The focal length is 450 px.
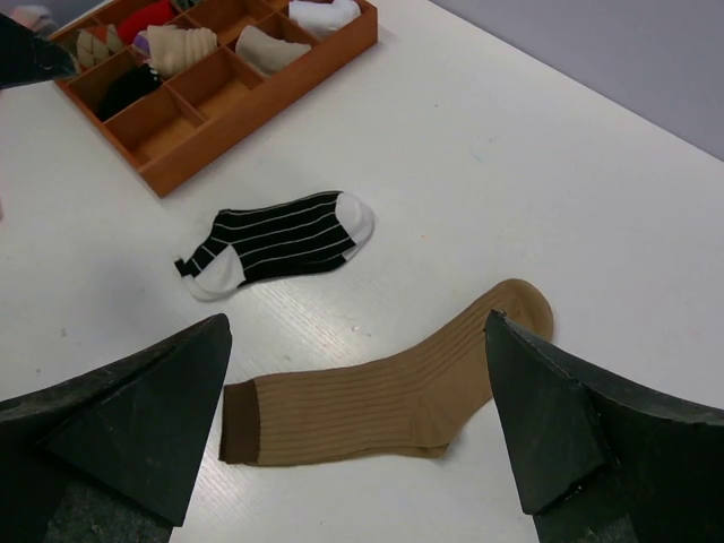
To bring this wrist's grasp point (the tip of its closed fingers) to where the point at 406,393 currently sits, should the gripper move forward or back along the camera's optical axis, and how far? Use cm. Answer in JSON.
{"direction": "forward", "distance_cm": 25.2}

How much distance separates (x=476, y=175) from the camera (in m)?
0.499

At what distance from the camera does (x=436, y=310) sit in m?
0.436

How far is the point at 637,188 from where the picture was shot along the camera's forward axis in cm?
48.7

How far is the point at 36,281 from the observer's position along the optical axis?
1.514 feet

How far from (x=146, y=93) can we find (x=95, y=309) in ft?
0.810

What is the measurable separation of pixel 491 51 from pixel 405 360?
42.3 centimetres

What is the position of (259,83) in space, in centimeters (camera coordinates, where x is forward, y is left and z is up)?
(52.2, 13.2, 21.9)

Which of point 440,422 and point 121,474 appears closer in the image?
point 121,474

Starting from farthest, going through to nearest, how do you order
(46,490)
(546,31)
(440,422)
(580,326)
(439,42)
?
(439,42) → (546,31) → (580,326) → (440,422) → (46,490)

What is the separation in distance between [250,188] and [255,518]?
0.329 m

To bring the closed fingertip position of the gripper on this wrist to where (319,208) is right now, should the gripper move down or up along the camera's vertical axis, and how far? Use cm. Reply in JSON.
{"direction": "up", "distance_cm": 8.2}

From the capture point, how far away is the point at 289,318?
43.7cm

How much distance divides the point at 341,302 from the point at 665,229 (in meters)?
0.350

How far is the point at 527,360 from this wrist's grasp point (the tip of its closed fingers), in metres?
0.060

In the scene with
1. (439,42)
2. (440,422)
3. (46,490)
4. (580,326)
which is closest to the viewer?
(46,490)

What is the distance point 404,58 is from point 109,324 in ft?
1.538

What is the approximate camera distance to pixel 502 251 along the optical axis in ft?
1.510

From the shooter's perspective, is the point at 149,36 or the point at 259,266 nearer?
the point at 259,266

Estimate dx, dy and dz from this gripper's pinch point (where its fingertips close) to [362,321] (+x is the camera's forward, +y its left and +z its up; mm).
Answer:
(284, 3, -33)

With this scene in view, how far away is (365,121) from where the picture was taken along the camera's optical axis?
0.535 meters

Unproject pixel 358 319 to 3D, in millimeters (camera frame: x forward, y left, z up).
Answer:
(435, 13, -49)

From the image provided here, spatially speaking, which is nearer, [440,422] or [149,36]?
[440,422]

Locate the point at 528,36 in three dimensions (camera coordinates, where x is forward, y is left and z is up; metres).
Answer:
(0.558, -0.199, 0.294)

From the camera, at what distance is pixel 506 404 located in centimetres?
12.6

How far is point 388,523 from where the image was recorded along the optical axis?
14.31 inches

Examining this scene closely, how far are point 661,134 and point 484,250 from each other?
26.9 centimetres
